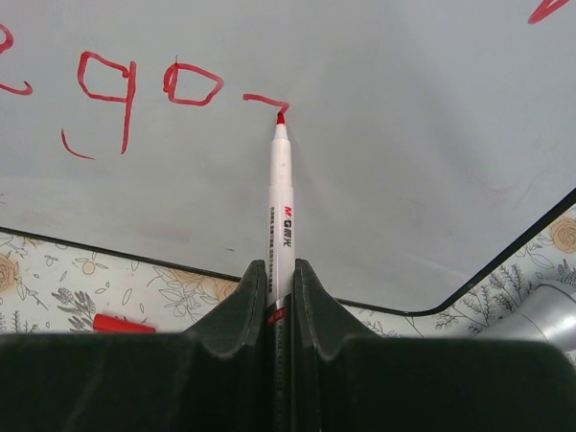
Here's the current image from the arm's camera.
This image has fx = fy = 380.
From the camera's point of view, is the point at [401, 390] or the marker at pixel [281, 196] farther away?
the marker at pixel [281, 196]

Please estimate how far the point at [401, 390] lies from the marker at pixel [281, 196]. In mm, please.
107 mm

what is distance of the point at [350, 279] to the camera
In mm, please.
256 mm

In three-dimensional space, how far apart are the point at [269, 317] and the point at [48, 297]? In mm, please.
251 mm

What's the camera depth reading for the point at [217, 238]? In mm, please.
240 mm

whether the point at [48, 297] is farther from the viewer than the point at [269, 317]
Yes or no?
yes

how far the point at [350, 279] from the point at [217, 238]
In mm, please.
94 mm

